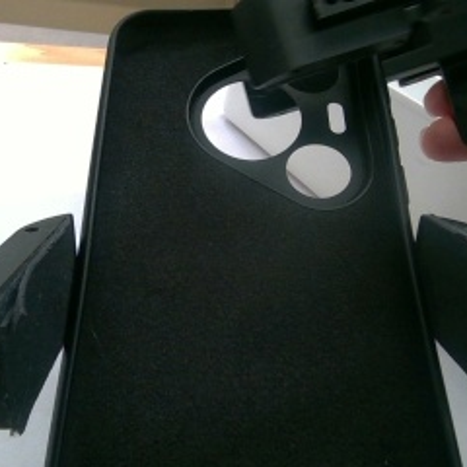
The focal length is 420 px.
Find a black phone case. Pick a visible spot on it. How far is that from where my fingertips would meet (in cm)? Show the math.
Where the fingertips would meet: at (238, 241), depth ~ 11.2 cm
Black phone case: at (250, 349), depth ~ 8.2 cm
Forward = object depth - fingertip depth = 8.2 - 11.2 = -3.0 cm
Right of the fingertips ~ 0.0 cm
Down from the fingertips ~ 2.1 cm
Distance = sqrt(forward**2 + right**2 + down**2) = sqrt((-3.0)**2 + 0.0**2 + 2.1**2) = 3.7 cm
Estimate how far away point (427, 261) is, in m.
0.086
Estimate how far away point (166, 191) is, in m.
0.097
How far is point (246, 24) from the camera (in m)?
0.107
